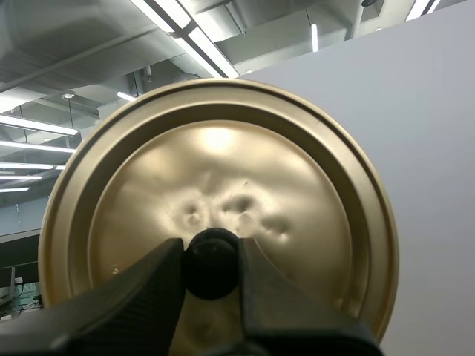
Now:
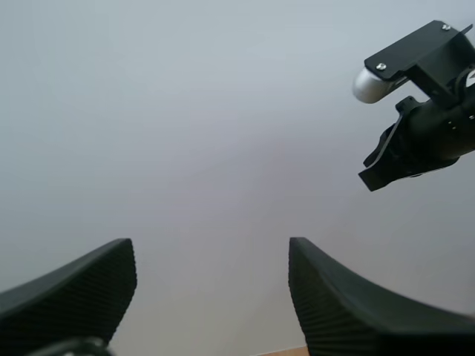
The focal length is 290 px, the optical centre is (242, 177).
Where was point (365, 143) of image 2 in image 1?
out of view
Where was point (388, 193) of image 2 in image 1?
out of view
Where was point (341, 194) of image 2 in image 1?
out of view
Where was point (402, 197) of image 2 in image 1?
out of view
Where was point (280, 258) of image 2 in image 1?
out of view
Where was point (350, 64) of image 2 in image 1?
out of view
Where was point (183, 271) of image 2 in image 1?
out of view
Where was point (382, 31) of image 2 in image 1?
out of view
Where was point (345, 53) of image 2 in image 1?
out of view
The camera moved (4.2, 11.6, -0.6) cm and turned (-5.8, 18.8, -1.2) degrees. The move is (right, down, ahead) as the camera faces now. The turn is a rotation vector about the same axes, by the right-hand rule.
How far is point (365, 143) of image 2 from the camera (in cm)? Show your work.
In image 1: out of view, so can't triangulate
Estimated depth ≈ 55.9 cm
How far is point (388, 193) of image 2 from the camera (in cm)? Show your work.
In image 1: out of view, so can't triangulate
Estimated depth ≈ 57.2 cm
